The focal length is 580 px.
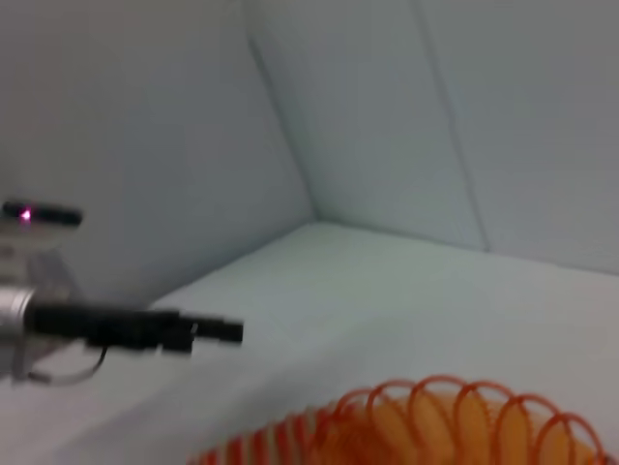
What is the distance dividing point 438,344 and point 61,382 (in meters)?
0.461

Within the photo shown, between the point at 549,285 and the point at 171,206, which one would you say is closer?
the point at 549,285

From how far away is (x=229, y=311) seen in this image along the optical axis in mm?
750

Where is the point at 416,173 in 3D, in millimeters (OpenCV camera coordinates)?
(131, -79, 765)

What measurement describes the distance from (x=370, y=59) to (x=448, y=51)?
5.56 inches

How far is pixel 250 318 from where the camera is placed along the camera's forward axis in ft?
2.329

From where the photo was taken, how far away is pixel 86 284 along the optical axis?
90.3 cm

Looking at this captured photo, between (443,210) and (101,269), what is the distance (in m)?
0.525

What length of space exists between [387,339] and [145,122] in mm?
542

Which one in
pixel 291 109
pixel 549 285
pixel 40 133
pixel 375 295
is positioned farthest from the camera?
pixel 291 109

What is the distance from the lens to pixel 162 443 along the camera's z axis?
0.520 m

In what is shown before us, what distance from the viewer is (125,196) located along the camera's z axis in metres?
0.903

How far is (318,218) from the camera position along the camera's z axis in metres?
1.070

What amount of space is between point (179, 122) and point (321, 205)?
28.4cm

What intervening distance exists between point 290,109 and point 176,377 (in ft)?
1.695

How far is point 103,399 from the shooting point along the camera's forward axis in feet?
2.081

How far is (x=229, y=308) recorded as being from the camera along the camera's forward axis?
75.9 cm

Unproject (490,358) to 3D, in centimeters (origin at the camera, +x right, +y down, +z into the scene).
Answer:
(14.3, 10.2, 48.2)

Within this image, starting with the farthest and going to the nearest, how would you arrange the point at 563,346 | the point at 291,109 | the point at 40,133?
the point at 291,109 > the point at 40,133 > the point at 563,346

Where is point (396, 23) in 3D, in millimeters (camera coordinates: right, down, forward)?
(90, -237, 664)

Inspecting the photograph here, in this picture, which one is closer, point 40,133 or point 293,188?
point 40,133

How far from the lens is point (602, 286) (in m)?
0.533

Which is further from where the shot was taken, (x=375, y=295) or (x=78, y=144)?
(x=78, y=144)
